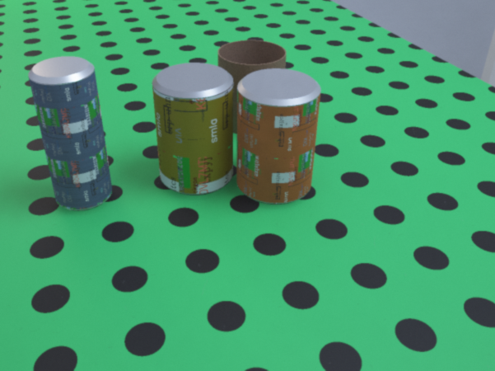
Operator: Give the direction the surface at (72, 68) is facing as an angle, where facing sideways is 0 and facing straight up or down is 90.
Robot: 90 degrees
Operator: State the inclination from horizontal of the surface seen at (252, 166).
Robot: 90 degrees
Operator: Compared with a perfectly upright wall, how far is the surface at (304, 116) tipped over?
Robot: 0 degrees
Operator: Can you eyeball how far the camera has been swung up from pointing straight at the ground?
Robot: 54 degrees
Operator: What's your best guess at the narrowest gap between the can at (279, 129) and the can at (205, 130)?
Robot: 0.5 cm
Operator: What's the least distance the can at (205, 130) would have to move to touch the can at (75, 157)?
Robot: 4.8 cm
